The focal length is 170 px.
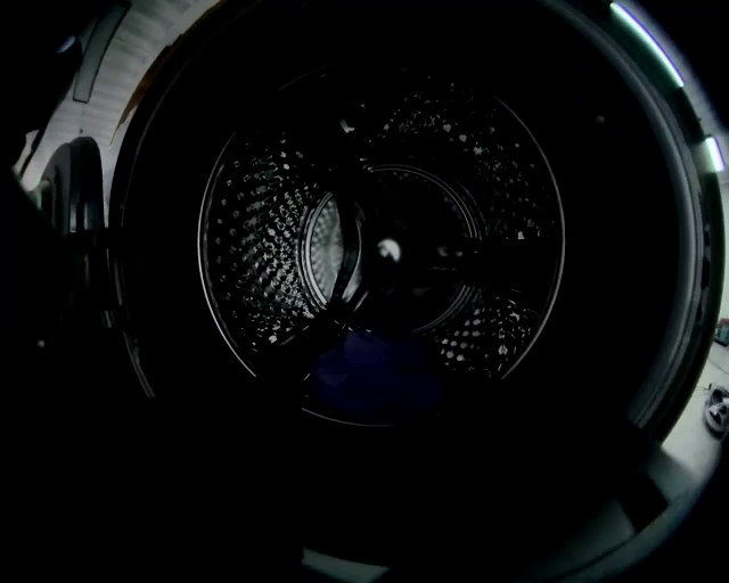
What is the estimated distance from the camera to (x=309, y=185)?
0.436 metres

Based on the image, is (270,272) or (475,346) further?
(270,272)

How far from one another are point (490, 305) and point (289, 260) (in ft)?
1.782

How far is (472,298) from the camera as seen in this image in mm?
439

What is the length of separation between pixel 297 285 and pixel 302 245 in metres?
0.132

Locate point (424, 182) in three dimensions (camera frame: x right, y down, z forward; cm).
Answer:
(15.6, -31.5, 44.4)

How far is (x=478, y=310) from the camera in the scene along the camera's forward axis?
1.262 feet

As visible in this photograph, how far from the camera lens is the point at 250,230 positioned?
13.33 inches

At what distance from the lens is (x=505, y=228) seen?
0.326 m

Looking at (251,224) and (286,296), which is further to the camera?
(286,296)

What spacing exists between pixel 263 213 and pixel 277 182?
0.082 m

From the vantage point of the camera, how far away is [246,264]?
34.2cm

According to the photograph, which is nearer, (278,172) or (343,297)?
(278,172)

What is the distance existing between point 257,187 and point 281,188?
2.94 inches

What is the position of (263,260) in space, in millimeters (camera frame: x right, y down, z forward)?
(-268, -76, 389)

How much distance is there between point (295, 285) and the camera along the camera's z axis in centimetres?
48.8

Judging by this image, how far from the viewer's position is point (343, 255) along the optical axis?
52.6 centimetres

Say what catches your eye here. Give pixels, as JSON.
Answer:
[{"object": "dark blue cloth", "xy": [370, 375]}]
